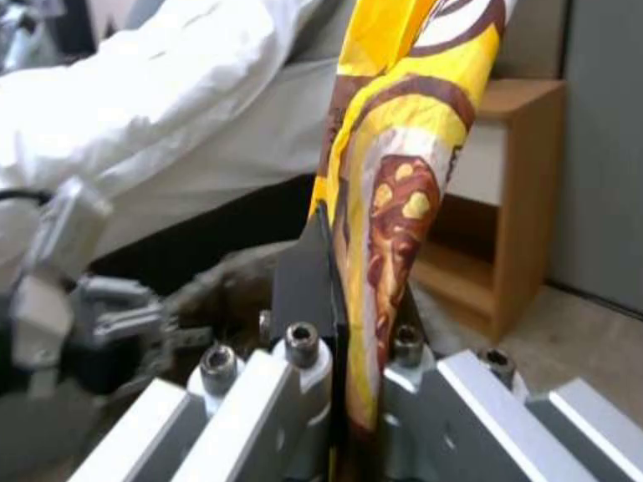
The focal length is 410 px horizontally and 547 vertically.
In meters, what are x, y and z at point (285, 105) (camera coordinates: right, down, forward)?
(-0.084, -0.232, 0.939)

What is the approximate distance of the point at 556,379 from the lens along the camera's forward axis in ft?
2.865

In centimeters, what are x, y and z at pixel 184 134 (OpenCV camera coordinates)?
(-25.5, -14.8, 74.6)

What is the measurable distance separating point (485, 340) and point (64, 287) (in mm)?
936

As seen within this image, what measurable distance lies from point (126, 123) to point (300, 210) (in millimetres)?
464

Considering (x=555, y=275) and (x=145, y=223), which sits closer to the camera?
(x=145, y=223)

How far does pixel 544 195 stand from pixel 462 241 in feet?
0.839

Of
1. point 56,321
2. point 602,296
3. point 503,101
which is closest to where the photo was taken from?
point 56,321

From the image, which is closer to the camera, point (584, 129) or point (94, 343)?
point (94, 343)

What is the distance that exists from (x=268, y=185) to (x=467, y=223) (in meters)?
0.675

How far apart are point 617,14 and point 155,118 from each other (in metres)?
0.965

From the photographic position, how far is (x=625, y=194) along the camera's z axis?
38.68 inches

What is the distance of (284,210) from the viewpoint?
1022mm

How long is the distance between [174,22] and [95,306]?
0.903 meters

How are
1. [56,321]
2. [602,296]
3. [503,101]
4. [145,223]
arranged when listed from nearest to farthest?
[56,321] < [145,223] < [503,101] < [602,296]

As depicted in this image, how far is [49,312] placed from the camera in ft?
0.730

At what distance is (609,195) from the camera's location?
3.303 feet

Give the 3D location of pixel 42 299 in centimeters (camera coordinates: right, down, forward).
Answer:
(-15.7, 2.5, 22.0)

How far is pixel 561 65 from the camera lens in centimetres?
100.8

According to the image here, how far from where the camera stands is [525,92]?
0.938 metres

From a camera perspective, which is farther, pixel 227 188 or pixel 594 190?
pixel 594 190

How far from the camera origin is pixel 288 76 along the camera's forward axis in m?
0.948

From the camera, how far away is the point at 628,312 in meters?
1.021
